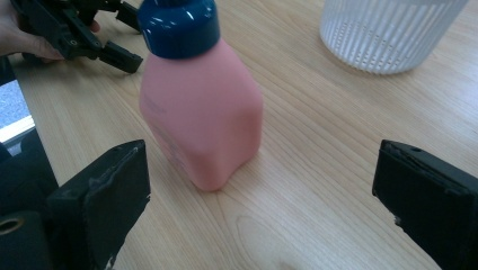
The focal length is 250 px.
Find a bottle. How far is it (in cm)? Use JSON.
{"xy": [201, 102], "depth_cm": 12.8}
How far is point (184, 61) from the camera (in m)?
0.117
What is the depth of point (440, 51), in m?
0.280
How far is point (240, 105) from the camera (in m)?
0.143
